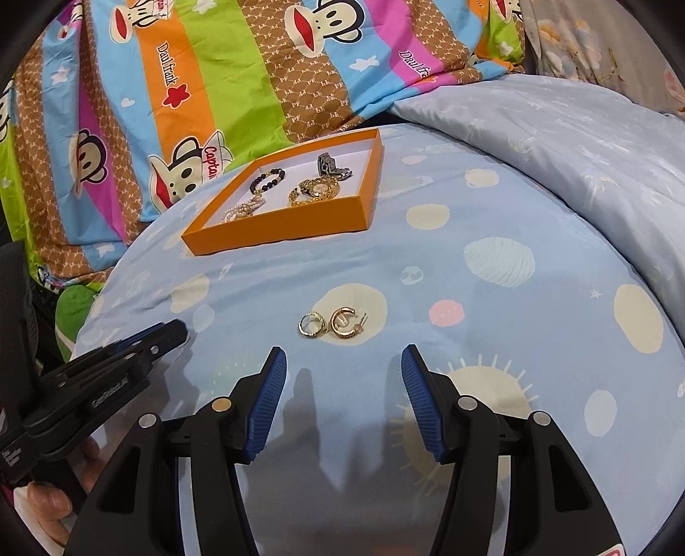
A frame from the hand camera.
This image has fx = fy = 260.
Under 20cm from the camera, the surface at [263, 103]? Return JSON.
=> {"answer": false}
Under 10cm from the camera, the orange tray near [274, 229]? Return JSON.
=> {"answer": false}
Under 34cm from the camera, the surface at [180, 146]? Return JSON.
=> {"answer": false}
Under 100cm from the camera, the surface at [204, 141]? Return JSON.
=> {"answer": true}
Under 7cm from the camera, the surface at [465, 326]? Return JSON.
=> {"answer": false}
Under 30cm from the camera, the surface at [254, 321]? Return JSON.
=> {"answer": true}
